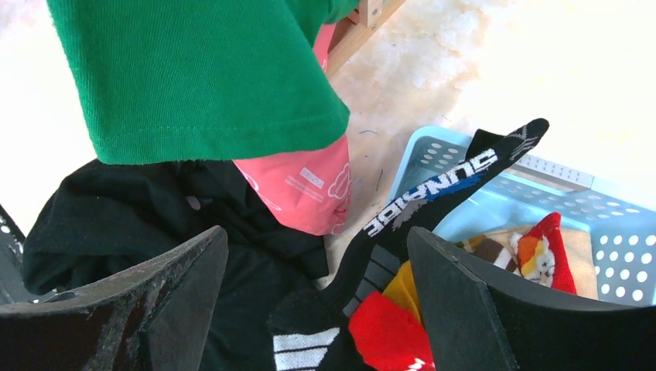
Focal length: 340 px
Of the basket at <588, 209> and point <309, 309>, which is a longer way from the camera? basket at <588, 209>
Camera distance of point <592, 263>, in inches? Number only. 11.8
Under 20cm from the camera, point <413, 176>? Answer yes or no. no
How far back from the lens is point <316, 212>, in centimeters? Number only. 25.4
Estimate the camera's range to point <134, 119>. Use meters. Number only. 0.106
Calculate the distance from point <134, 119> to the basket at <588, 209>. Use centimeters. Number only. 34.8
